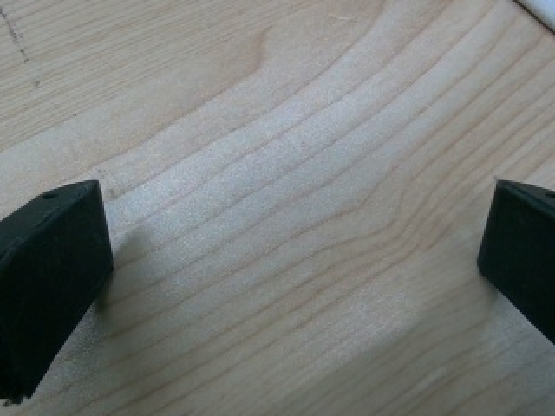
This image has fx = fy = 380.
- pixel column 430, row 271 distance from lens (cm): 10
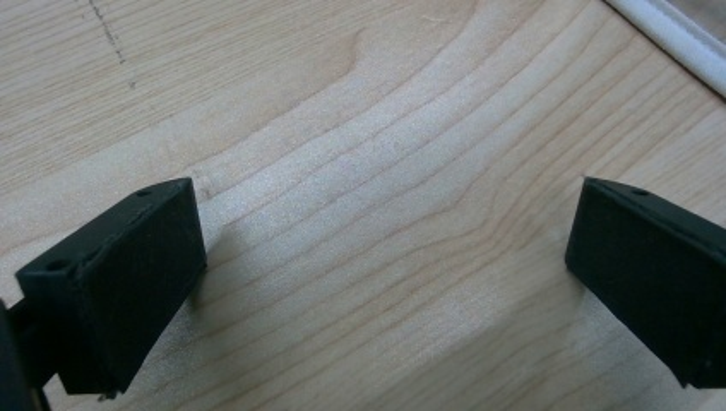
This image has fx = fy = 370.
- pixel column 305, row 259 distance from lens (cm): 10
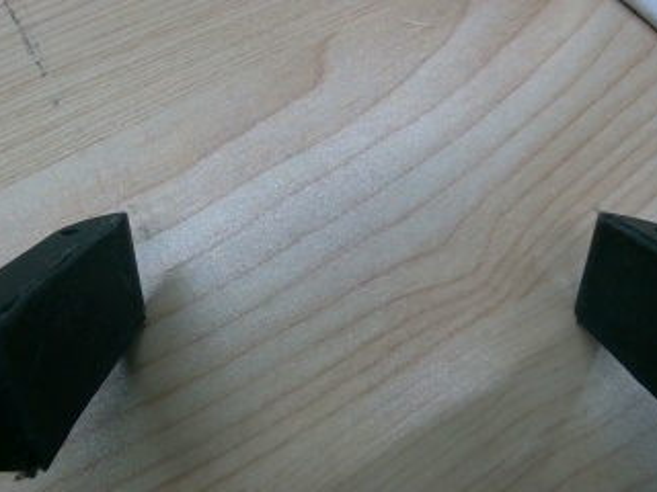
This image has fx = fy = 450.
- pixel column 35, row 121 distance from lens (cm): 11
